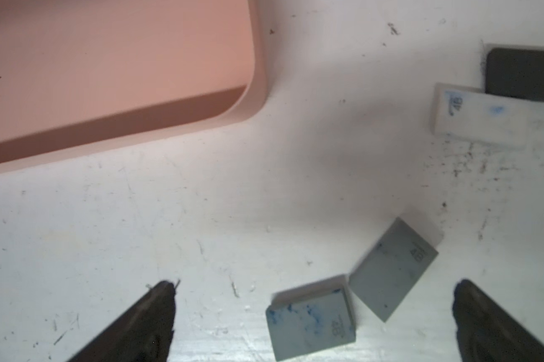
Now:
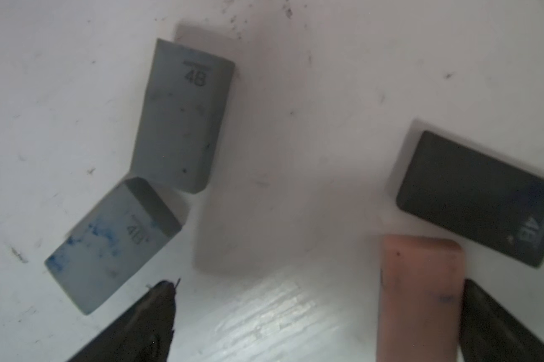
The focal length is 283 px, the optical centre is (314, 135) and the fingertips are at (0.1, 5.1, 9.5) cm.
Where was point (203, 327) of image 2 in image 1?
out of view
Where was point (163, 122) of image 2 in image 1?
[383, 269]
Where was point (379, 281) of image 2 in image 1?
out of view
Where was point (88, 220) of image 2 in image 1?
[307, 301]
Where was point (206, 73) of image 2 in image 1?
[424, 255]
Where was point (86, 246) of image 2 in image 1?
[299, 318]
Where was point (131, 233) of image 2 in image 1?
[333, 326]
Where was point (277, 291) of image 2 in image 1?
out of view
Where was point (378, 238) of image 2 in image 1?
out of view
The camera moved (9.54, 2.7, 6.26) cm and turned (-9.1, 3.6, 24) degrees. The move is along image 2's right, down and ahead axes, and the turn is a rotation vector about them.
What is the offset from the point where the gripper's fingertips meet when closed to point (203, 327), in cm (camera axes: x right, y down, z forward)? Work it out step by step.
In image 1: out of view, so can't triangulate
Depth ≈ 10.8 cm
Right of the camera ≈ -4.2 cm
Down from the camera ≈ 6.9 cm
From the fingertips = (right, down, depth) − fingertips = (-4.2, 6.9, 10.8) − (0.1, 5.1, 9.5) = (-4.3, 1.8, 1.3) cm
If I closed now, would that point be between the fingertips? no
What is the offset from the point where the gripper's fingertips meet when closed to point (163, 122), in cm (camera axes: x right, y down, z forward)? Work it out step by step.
In image 1: (383, 269)
Lens distortion: small
With the camera's turn undone = (383, 269) rotated by (9.1, -3.6, -24) degrees = (398, 184)
Parallax in x = 398 − 163 = 235 px
Pixels from centre = 398 − 314 = 84 px
Depth = (focal length × move right − pixels from centre × move ahead) ÷ parallax = (283 × 9.54 − 84 × 6.26) ÷ 235 = (2699.82 − 525.84) ÷ 235 = 2173.98 ÷ 235 = 9.3 cm
Right of the camera = (x − centre x) × depth ÷ focal length = (163 − 314) × 9.3 ÷ 283 = -5.0 cm
Down from the camera = (y − centre y) × depth ÷ focal length = (122 − 135) × 9.3 ÷ 283 = -0.4 cm
From the fingertips = (right, down, depth) − fingertips = (-5.0, -0.4, 9.3) − (0.1, 5.1, 9.5) = (-5.1, -5.5, -0.2) cm
If I closed now, would that point be between the fingertips? no
